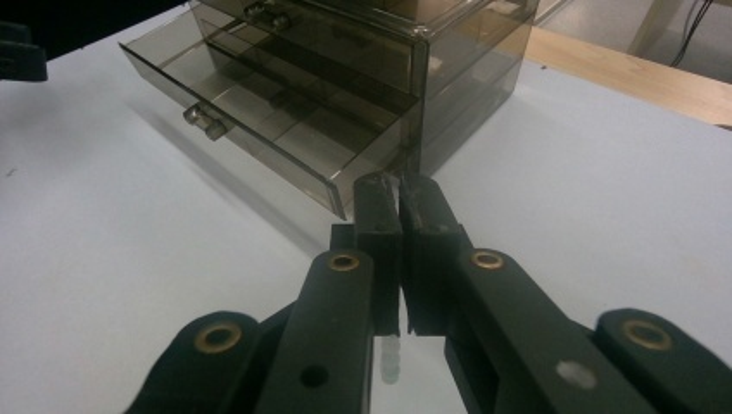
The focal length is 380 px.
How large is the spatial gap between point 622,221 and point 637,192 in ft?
0.097

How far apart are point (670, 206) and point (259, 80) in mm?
309

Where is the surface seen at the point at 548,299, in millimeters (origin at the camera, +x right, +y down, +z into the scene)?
(31, 16, 63)

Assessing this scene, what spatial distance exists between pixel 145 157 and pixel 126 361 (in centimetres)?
16.0

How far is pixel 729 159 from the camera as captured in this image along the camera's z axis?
25.5 centimetres

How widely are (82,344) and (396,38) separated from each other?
9.09 inches

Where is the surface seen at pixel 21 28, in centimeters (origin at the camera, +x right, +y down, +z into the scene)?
(-27.9, -14.5, 30.4)

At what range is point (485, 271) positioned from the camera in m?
0.071

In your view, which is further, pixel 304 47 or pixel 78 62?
pixel 78 62

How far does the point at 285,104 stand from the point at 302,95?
0.067 ft

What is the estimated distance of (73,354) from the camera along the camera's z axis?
0.652 ft

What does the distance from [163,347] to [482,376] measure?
18.8 centimetres

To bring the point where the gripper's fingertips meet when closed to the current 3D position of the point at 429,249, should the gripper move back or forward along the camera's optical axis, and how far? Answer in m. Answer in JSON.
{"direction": "back", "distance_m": 0.033}

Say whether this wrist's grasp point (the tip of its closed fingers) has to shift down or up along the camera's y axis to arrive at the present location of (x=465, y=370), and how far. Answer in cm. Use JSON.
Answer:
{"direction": "down", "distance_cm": 2.5}

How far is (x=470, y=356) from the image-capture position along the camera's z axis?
0.072m

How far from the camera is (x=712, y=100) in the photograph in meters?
0.324

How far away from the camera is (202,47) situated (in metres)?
0.316

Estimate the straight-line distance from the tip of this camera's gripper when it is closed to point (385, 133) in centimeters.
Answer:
9.8

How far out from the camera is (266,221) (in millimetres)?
245

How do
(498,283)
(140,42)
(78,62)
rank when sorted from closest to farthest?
1. (498,283)
2. (140,42)
3. (78,62)

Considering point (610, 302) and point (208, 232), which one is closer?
point (610, 302)

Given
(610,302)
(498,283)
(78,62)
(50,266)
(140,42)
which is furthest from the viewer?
(78,62)

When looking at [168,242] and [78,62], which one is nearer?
[168,242]

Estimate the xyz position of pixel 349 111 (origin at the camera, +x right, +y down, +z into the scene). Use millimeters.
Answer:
(-11, -64, 250)

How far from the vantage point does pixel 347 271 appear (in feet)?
0.238

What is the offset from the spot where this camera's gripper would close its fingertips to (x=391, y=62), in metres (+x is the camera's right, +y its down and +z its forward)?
(0.005, -0.082, 0.083)

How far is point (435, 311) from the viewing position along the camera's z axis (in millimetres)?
83
